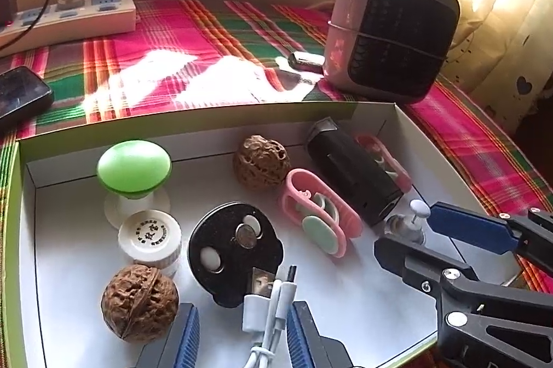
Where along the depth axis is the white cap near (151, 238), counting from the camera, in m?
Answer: approximately 0.133m
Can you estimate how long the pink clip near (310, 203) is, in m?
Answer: approximately 0.042m
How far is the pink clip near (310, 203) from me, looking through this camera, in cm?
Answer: approximately 16.2cm
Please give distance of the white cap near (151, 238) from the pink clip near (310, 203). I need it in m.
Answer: approximately 0.077m
